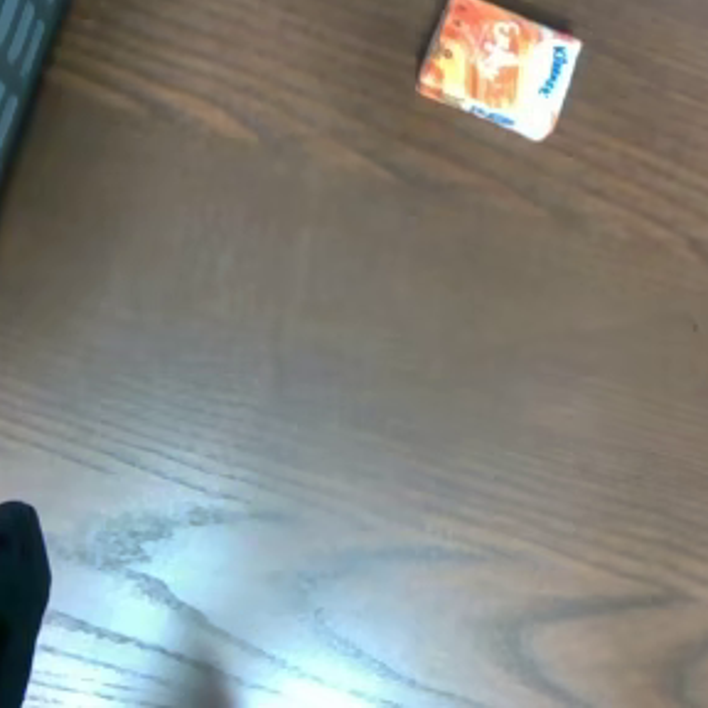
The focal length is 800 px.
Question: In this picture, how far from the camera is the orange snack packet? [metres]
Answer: Roughly 0.416m.

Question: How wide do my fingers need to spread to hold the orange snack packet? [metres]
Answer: I'd estimate 0.075m.

